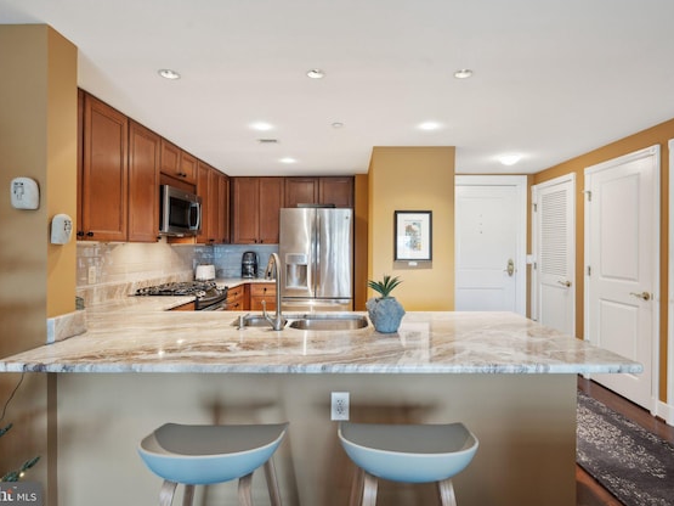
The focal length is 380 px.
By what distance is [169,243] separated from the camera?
408 centimetres

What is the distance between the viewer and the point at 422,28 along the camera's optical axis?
1.65 meters

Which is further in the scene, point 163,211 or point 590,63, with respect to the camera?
point 163,211

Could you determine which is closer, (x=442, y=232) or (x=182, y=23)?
(x=182, y=23)

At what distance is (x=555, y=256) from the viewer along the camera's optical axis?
4291 millimetres

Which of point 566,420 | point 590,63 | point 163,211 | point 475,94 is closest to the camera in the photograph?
point 566,420

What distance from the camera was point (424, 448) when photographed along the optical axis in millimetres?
1223

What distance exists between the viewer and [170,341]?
1.66m

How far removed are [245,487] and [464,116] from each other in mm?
2555

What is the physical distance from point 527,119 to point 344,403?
2.42 metres

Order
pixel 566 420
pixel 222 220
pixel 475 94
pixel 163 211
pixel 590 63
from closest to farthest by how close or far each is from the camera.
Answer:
pixel 566 420 → pixel 590 63 → pixel 475 94 → pixel 163 211 → pixel 222 220

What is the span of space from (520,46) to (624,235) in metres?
2.31

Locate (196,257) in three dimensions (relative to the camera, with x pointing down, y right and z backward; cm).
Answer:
(5, -177, -489)

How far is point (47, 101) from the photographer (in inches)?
65.8

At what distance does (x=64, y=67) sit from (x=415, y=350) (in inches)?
78.9

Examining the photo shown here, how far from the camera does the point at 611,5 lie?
147 centimetres

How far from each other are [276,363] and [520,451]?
1130 millimetres

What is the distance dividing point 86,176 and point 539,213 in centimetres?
458

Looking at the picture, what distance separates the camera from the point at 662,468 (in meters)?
2.22

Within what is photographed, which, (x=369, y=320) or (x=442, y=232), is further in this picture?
(x=442, y=232)

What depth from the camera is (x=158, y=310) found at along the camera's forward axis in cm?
264

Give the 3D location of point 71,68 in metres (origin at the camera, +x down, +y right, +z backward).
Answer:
(-0.86, -1.24, -1.82)

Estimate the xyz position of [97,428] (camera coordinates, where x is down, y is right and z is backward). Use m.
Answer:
(0.74, -1.00, -1.64)
